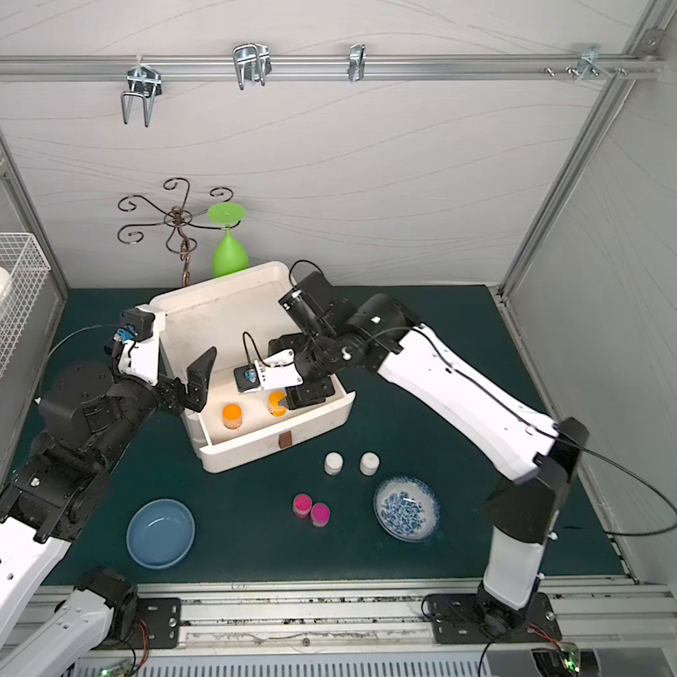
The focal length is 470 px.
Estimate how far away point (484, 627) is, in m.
0.73
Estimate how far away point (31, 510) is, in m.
0.46
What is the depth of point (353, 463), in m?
0.91
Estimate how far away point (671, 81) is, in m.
0.81
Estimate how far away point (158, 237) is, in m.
0.86
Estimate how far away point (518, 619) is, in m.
0.64
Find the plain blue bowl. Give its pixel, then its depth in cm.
(163, 530), 80.6 cm
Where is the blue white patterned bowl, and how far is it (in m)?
(407, 511), 0.860 m
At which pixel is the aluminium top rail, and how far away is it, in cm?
(644, 65), 80.3 cm
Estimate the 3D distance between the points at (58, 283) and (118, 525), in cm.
66.8
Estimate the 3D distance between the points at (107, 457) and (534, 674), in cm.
72.6
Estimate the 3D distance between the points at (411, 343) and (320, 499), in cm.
46.3
